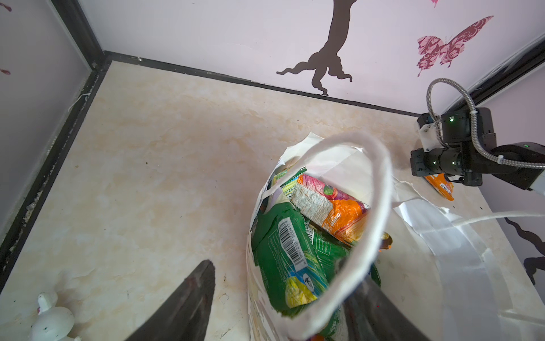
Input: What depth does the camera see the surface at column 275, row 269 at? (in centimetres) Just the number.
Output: 15.8
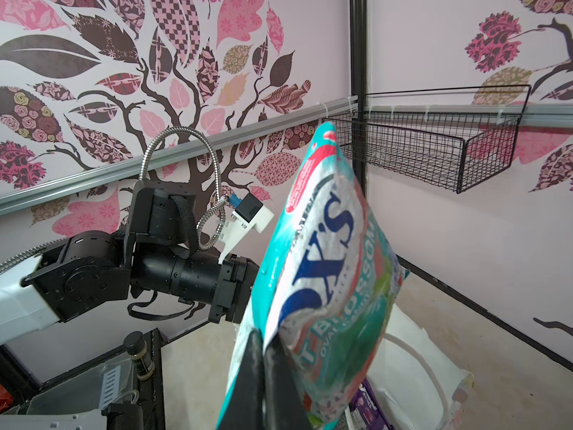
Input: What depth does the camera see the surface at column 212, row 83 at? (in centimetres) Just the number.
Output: 53.8
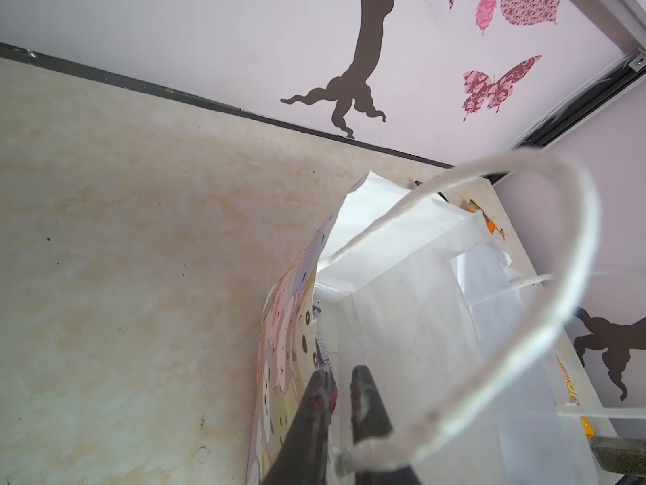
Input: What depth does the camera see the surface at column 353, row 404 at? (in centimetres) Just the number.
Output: 8.5
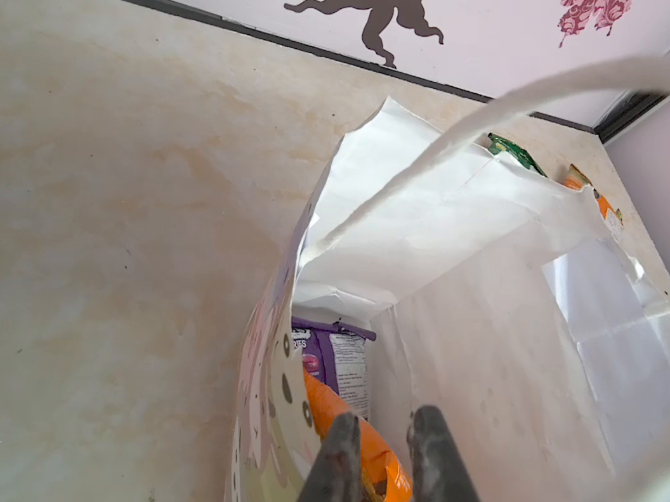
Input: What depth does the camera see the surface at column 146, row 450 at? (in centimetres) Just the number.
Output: 32.5
